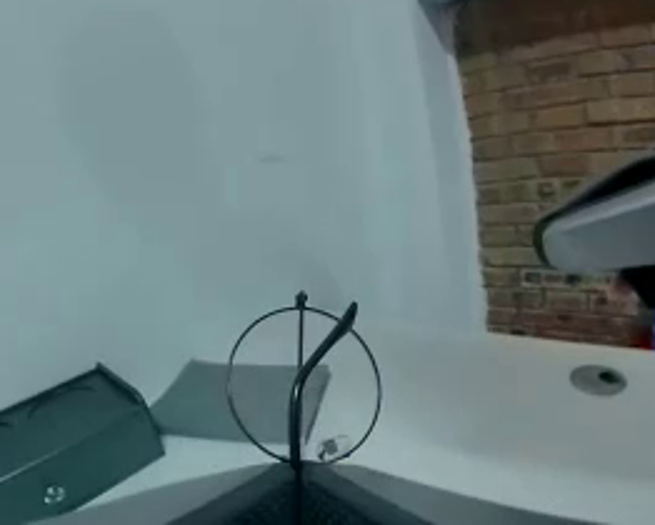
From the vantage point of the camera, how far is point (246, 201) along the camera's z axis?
647 millimetres

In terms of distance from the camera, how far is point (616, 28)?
715 millimetres

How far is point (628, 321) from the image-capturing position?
88.7cm

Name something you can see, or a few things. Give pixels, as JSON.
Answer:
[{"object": "thin black wire-framed round glasses", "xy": [291, 396]}]

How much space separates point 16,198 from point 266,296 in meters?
0.436

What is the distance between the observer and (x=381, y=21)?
854 mm

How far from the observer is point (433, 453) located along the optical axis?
33.9cm

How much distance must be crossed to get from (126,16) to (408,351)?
65.3 cm

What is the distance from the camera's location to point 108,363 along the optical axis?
461 millimetres

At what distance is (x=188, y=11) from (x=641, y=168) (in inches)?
25.51

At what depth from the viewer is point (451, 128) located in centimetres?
96.0

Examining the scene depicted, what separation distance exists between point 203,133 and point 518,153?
810mm

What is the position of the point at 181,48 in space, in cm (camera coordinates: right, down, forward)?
(-22.6, -34.3, 53.2)

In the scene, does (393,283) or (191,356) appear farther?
(393,283)

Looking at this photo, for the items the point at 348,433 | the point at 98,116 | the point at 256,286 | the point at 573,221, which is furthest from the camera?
the point at 256,286

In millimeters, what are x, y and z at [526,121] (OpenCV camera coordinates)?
(524, -373, 917)

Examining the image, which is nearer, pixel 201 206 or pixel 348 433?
pixel 348 433

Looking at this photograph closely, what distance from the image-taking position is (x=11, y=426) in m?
0.323
